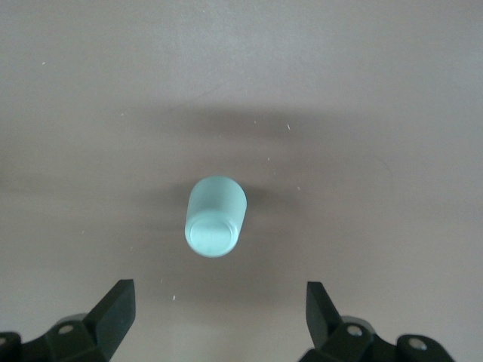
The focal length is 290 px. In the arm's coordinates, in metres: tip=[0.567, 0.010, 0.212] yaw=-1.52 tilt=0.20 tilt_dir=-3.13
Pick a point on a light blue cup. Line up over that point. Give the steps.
Light blue cup: at (216, 205)
Spot straight below the gripper: (234, 177)
Offset right in the image ≈ -0.016 m
Offset up in the image ≈ -0.009 m
Image right, in the arm's axes = (cos(yaw), sin(yaw)) = (cos(-1.52), sin(-1.52)) = (0.051, -0.999)
Image up, in the arm's axes = (-sin(yaw), cos(yaw)) = (0.999, 0.051)
Move = offset right * image right + offset up * image up = -0.016 * (0.051, -0.999) + (-0.009) * (0.999, 0.051) = (-0.010, 0.016) m
Goal = tip + move = (0.567, 0.010) + (-0.010, 0.016) = (0.557, 0.026) m
Length of the move = sqrt((-0.010)^2 + 0.016^2) = 0.019 m
Lined up before moving (within 0.02 m)? 0.019 < 0.02, so yes
